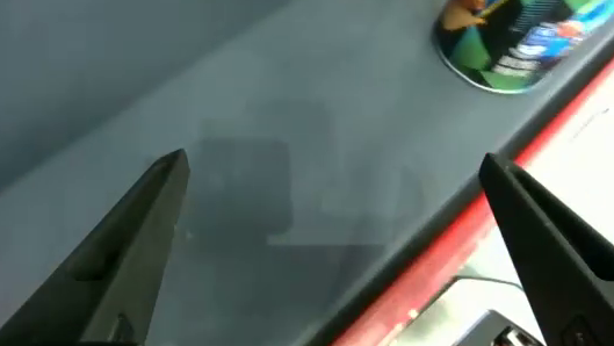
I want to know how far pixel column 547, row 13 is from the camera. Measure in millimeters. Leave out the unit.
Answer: 150
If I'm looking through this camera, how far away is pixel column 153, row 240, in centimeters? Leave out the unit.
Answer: 9.7
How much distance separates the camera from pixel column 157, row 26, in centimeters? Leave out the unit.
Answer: 21.0
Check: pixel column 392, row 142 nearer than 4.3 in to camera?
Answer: no
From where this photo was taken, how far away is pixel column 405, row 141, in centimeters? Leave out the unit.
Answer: 18.7
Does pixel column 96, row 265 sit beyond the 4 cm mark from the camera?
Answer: yes
